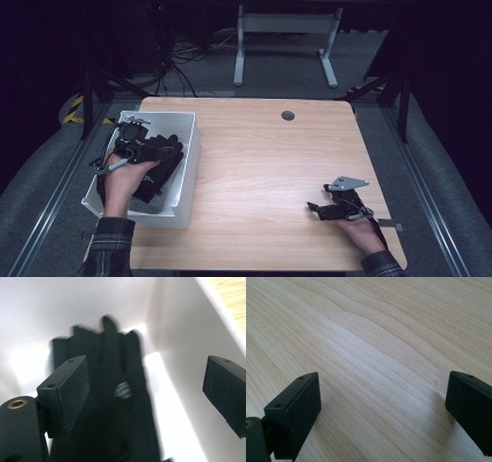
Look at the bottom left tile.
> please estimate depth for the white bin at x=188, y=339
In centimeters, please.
19.2 centimeters.
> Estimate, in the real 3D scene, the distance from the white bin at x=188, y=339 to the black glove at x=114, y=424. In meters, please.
0.139 meters.
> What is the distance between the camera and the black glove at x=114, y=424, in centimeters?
21.5 centimeters.
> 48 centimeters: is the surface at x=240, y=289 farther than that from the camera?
No.
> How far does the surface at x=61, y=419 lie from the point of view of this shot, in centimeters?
7.5 centimeters.
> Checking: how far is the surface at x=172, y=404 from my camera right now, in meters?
0.235 meters.
